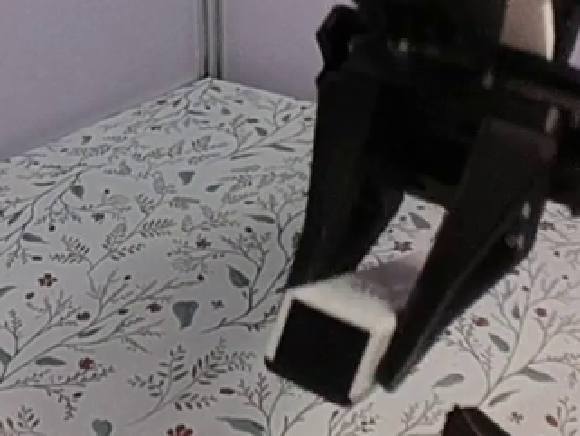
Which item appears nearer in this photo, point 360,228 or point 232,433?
point 360,228

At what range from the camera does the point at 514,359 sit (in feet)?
1.430

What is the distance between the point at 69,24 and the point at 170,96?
199 mm

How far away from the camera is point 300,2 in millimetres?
871

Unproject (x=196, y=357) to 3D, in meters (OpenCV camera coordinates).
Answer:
(-0.065, 0.100, 0.430)

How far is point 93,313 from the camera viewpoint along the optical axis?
46.0 cm

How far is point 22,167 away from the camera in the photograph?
0.664m

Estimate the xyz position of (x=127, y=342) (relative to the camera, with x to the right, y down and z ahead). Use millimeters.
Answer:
(-117, 93, 436)

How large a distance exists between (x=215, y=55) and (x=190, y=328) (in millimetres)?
630

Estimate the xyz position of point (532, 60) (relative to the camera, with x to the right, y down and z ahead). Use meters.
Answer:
(0.074, -0.045, 0.174)

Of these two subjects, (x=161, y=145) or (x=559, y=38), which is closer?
(x=559, y=38)

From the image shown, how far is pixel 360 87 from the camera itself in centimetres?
18.7

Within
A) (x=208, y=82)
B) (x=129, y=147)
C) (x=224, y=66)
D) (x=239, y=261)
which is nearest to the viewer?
(x=239, y=261)

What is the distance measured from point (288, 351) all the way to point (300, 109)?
69.5cm

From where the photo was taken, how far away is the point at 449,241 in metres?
0.167

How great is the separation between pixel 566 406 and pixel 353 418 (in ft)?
0.497

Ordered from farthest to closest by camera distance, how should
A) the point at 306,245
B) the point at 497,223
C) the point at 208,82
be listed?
the point at 208,82 > the point at 306,245 > the point at 497,223

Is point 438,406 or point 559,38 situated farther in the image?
point 438,406

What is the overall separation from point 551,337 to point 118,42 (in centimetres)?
65.4

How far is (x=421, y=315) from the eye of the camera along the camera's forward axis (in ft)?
0.548

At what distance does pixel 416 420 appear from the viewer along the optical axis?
0.387 m

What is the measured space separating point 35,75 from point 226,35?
1.195 ft

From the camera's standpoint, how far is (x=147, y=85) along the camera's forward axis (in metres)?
0.877
